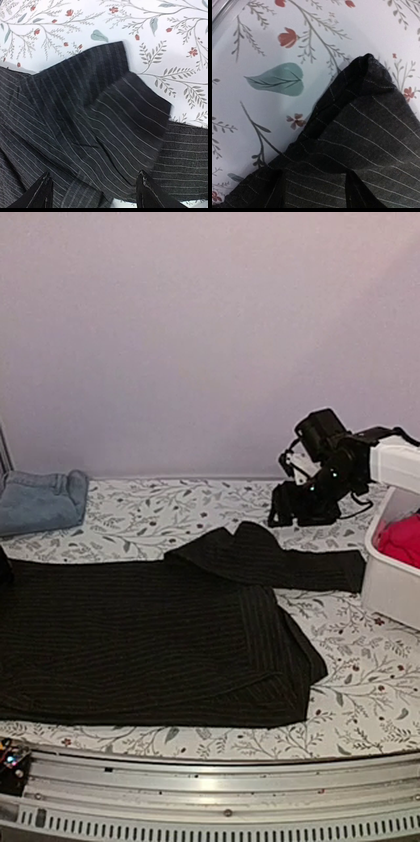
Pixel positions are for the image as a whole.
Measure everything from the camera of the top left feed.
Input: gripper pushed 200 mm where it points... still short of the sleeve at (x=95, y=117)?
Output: No
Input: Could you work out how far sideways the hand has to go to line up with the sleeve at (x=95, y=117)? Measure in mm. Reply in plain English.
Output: It's 4 mm to the right.
